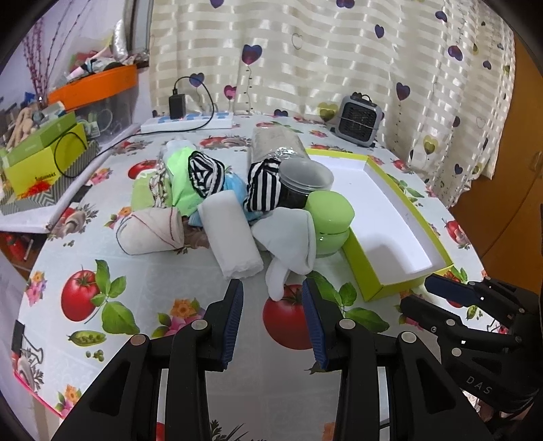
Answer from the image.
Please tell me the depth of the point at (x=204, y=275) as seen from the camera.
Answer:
20.0 centimetres
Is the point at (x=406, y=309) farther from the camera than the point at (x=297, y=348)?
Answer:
No
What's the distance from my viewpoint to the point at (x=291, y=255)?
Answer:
18.5 centimetres
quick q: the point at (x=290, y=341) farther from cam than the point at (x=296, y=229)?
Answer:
No
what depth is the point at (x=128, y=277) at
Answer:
18.3 centimetres
